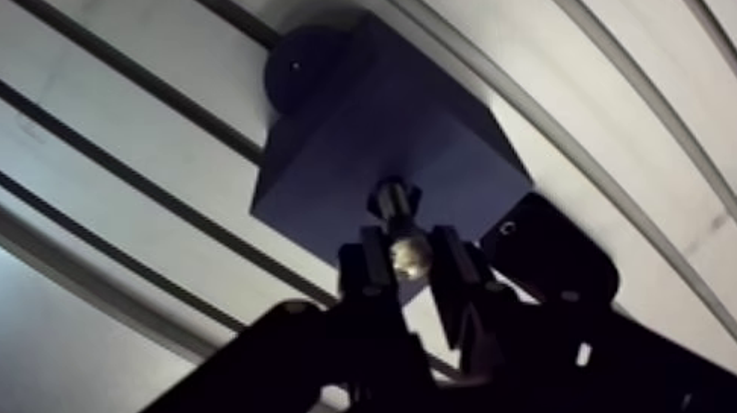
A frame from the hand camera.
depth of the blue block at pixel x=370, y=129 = 19.3cm.
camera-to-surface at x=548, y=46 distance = 25.2cm.
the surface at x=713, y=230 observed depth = 31.3cm.
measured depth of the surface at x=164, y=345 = 32.3cm.
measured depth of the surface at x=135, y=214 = 28.7cm.
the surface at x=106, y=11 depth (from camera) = 23.0cm.
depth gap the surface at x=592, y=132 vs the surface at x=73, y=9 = 4.8cm.
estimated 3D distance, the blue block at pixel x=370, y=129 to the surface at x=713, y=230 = 24.8cm.
